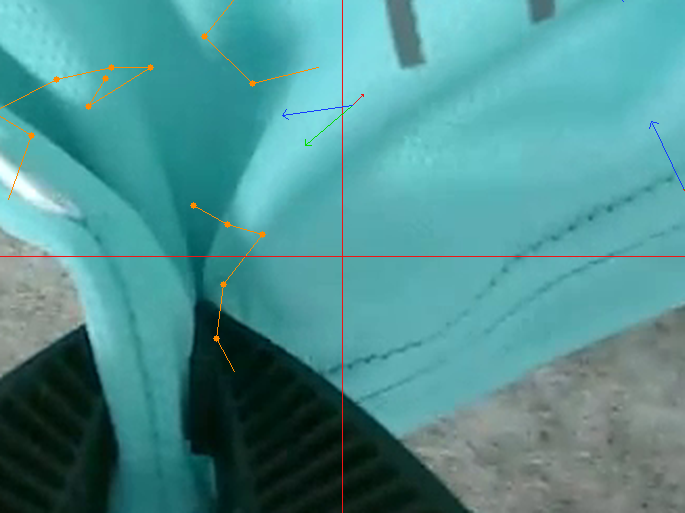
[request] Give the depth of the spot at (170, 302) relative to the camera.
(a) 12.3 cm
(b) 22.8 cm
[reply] a
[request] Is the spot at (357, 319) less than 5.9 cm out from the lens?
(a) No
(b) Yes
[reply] a
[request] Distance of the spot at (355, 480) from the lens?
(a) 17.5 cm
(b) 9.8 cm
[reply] b
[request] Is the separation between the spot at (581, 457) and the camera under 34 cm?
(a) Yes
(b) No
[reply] a
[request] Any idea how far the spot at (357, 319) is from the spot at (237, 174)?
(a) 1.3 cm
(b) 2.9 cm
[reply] b
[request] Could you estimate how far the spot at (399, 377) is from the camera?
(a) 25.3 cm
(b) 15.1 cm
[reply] b
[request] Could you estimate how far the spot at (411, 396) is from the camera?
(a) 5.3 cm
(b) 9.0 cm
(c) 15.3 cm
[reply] c
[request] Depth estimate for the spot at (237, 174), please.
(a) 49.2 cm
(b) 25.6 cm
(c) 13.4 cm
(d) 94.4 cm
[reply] c
